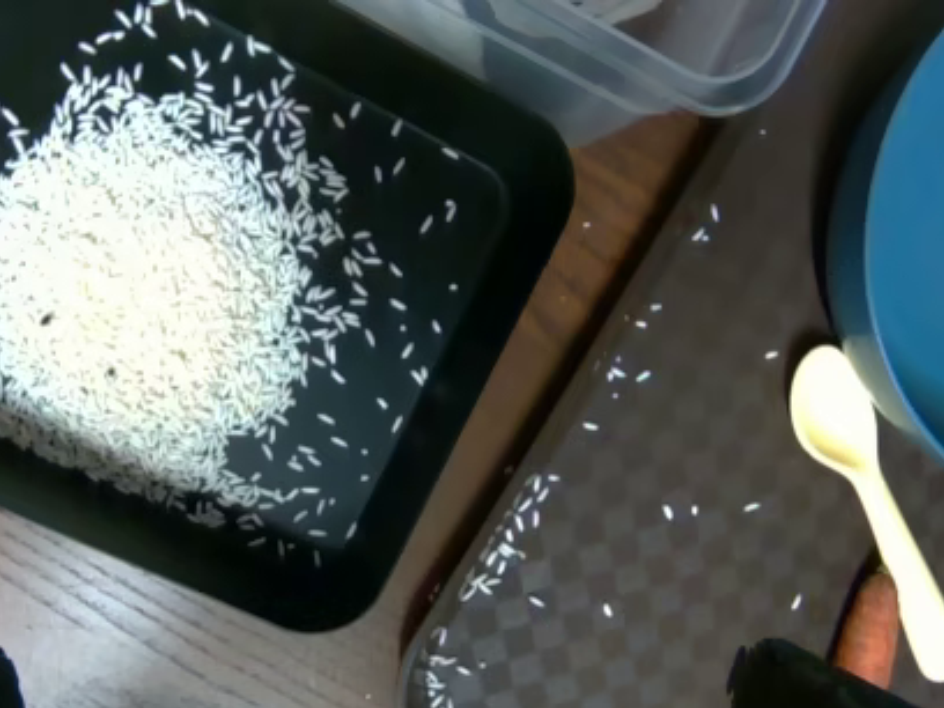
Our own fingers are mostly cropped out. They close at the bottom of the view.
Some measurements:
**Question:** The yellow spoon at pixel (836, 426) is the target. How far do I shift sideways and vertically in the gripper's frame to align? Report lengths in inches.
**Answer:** 7.2in to the right, 2.4in down

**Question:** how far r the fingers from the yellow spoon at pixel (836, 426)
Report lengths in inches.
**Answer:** 10.7in

